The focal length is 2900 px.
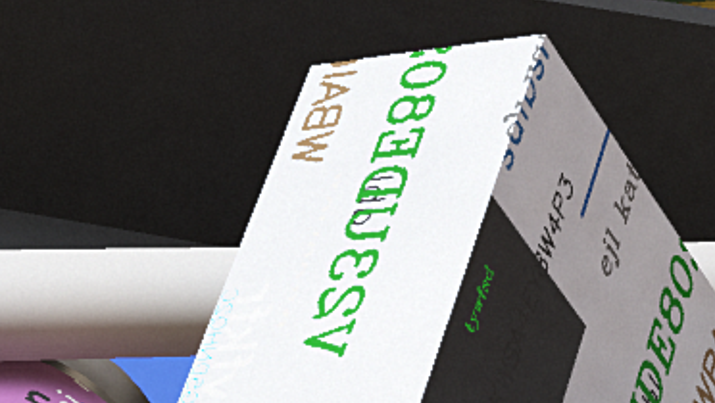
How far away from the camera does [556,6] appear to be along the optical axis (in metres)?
0.78

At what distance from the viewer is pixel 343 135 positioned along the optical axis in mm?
624

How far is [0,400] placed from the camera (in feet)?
2.11

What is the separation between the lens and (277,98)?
832 millimetres

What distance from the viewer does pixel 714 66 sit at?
778 mm

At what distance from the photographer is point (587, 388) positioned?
24.18 inches

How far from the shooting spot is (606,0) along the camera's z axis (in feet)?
2.55

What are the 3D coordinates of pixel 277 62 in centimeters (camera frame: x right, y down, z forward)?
(-2.2, -3.9, 82.2)

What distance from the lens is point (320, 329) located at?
587 millimetres

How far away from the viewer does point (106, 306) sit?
646 mm
